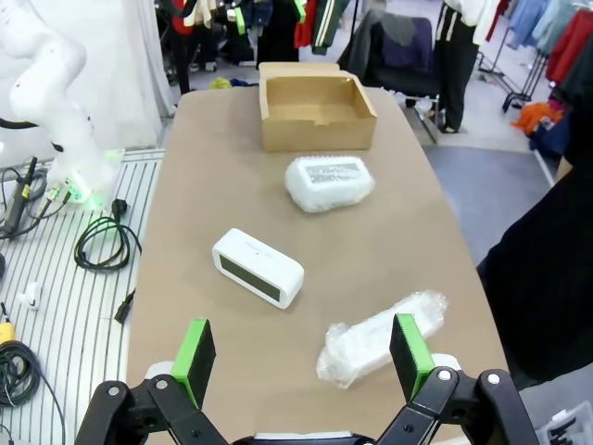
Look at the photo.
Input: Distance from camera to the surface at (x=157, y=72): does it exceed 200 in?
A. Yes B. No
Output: B. No
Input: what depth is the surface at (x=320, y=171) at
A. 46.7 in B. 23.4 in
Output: B. 23.4 in
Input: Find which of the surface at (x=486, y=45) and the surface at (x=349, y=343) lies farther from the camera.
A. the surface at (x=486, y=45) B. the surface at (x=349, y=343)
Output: A. the surface at (x=486, y=45)
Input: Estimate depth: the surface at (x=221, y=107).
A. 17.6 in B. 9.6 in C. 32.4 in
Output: C. 32.4 in
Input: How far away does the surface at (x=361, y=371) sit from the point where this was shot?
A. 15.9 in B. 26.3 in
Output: A. 15.9 in
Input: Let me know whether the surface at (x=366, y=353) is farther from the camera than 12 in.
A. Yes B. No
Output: A. Yes
